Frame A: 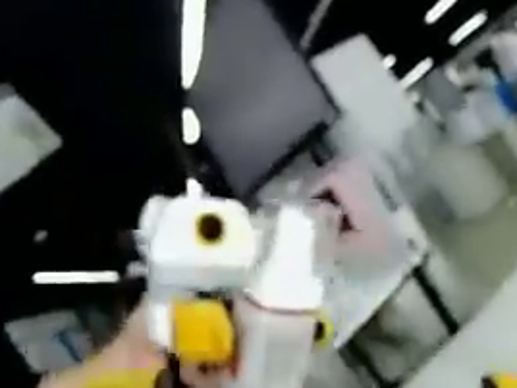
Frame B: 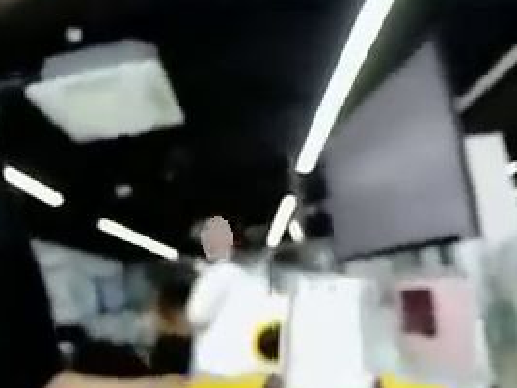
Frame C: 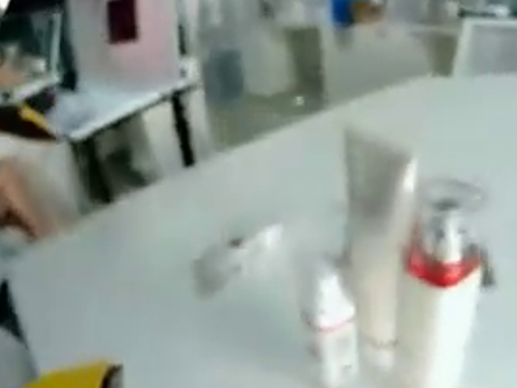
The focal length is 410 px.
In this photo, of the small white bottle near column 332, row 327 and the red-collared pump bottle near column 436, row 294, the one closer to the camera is the red-collared pump bottle.
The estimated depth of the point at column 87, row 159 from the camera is 1.84 metres.
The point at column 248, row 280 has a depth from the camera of 0.43 metres.
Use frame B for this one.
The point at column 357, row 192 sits 0.98 metres from the camera.
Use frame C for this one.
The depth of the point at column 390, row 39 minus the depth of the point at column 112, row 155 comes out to 0.34 metres.
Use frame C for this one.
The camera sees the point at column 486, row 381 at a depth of 0.25 metres.
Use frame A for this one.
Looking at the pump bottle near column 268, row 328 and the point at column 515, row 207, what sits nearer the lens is the pump bottle near column 268, row 328.
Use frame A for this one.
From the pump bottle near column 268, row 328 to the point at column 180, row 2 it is 2.98 metres.
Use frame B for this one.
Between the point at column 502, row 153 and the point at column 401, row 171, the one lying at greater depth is the point at column 502, row 153.
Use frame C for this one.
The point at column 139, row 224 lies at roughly 0.58 metres from the camera.
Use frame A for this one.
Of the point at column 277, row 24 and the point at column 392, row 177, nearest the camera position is the point at column 277, row 24.
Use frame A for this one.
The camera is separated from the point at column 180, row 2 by 2.69 metres.
